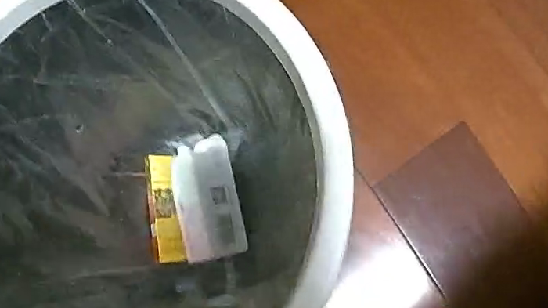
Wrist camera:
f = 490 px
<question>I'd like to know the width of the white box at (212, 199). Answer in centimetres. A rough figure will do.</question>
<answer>6 cm</answer>
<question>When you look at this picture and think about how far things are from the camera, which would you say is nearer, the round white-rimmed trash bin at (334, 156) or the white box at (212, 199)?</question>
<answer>The round white-rimmed trash bin</answer>
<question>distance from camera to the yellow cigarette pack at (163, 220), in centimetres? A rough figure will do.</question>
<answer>43 cm</answer>
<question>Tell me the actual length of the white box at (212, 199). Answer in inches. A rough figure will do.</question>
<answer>4 in</answer>
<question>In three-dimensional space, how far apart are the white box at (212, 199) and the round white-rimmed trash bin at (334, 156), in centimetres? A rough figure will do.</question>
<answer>25 cm</answer>
